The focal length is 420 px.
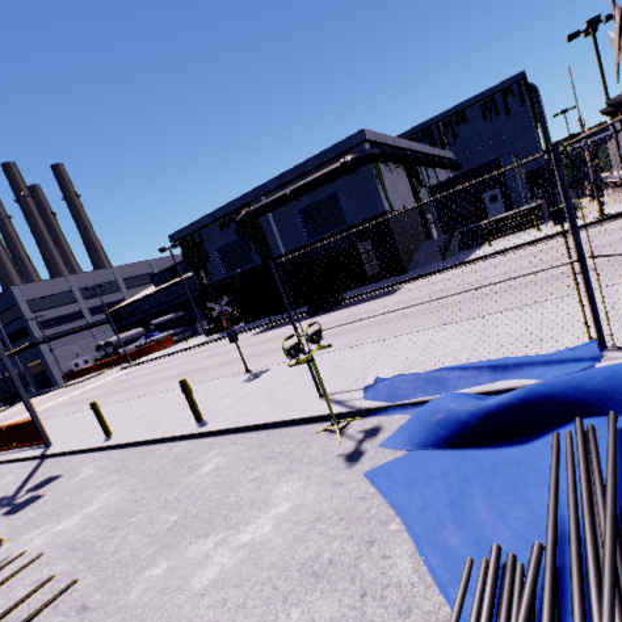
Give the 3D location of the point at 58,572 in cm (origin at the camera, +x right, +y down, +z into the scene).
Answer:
(-360, 375, 582)

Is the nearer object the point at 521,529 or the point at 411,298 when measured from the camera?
the point at 521,529

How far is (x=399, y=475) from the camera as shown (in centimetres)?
495

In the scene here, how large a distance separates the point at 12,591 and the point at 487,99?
203 ft

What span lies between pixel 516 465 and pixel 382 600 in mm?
2054

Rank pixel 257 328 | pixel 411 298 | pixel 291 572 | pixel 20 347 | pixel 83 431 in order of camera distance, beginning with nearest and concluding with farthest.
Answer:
pixel 291 572, pixel 83 431, pixel 411 298, pixel 257 328, pixel 20 347

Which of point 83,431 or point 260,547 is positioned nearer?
point 260,547

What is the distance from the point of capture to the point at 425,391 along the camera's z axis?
22.8 ft

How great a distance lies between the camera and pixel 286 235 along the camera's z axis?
37.1 meters

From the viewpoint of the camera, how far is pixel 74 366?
64111 millimetres

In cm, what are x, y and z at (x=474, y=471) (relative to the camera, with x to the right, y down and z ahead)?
(182, 179, 448)

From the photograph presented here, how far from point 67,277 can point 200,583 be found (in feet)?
239

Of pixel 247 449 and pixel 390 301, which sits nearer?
pixel 247 449

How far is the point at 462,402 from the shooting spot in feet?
17.1

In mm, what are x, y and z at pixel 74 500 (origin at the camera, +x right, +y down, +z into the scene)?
(-4967, 3997, 8684)

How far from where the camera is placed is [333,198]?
34250mm

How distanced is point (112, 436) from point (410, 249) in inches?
1127

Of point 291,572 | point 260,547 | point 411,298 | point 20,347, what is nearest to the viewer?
point 291,572

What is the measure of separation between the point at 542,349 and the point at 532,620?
209 inches

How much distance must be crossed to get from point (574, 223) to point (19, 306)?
7038 cm

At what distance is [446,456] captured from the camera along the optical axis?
502 cm

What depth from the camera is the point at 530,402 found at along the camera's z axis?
4731mm

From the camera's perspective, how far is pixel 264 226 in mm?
37350
